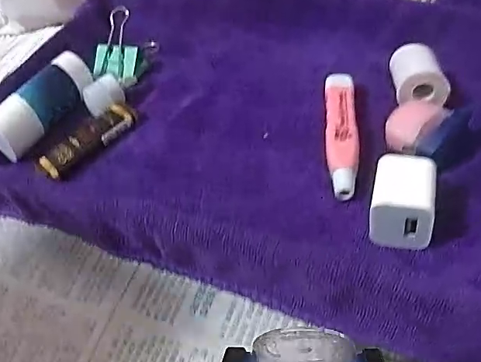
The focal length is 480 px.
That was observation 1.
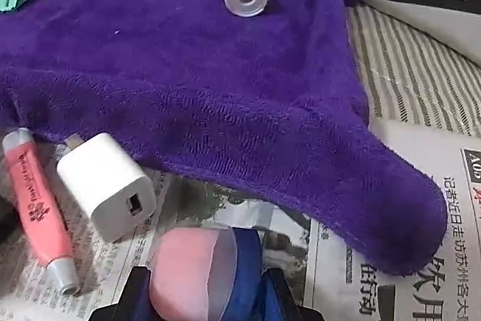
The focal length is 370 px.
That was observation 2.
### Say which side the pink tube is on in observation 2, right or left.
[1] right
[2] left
[2] left

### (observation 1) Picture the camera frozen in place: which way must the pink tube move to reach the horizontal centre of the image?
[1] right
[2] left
[2] left

